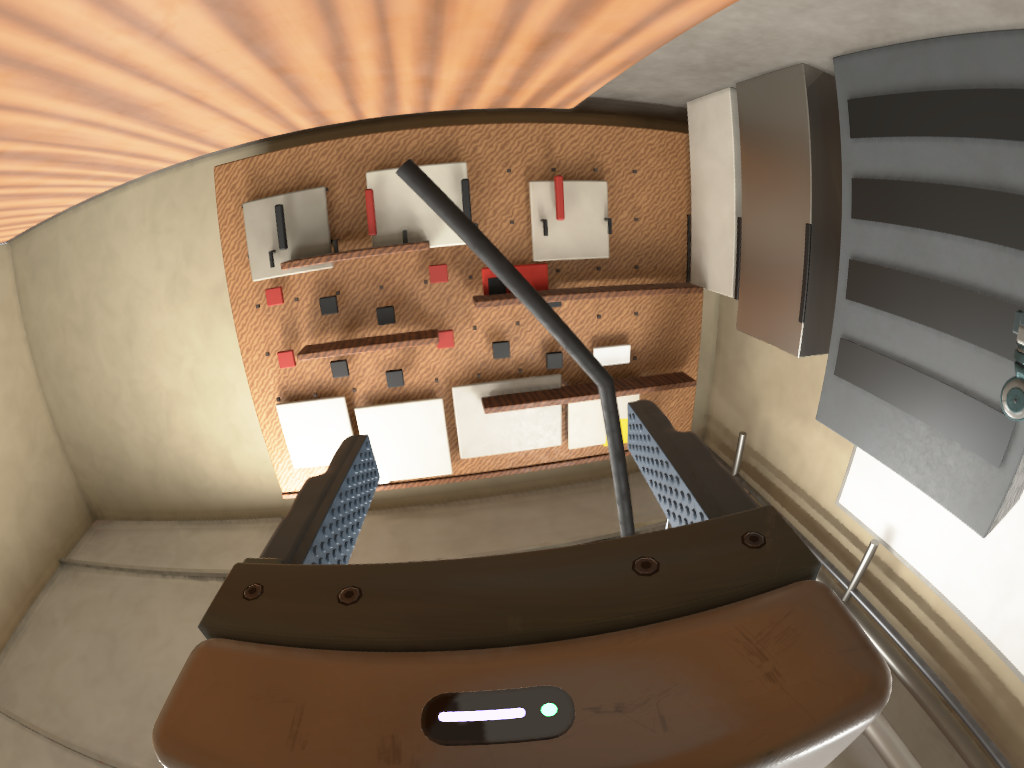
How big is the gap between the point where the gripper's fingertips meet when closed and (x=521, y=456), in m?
3.360

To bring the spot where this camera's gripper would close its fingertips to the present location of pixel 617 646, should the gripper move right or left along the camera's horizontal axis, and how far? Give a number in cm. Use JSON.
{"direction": "right", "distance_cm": 1.9}

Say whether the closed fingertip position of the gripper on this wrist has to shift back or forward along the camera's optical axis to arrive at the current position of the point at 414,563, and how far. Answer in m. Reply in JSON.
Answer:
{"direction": "back", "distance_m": 0.089}

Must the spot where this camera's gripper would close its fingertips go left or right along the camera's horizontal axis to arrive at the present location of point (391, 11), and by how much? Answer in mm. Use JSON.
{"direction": "left", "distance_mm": 67}

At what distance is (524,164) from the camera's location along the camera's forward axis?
2.681 m

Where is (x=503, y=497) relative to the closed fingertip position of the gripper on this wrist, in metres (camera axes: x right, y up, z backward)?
(-0.082, -1.134, -4.196)

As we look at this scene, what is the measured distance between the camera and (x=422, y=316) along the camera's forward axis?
2940 millimetres

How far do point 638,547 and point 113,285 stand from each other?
4865 mm

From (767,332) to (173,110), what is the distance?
109.63 inches

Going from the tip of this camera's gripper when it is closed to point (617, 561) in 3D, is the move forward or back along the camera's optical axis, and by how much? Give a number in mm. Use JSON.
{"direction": "back", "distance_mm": 94}

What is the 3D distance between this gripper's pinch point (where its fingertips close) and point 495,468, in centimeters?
337.8

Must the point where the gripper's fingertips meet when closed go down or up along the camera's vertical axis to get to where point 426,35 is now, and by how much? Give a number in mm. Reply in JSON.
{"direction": "up", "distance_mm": 262}

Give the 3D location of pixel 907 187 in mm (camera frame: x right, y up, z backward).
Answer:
(1670, 830, -1174)

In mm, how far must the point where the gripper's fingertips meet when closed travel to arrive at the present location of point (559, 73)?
356

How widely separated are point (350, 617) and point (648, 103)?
367.8 centimetres

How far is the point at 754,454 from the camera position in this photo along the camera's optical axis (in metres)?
3.722

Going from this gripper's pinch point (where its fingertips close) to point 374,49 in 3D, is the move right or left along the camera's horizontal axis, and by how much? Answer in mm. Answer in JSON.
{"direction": "left", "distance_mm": 95}

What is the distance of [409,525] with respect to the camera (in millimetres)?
3983

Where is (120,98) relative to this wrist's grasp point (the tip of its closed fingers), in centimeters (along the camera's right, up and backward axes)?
(-27.5, 22.6, -1.1)

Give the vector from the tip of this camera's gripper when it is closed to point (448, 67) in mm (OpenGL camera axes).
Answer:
(-49, 291, -139)
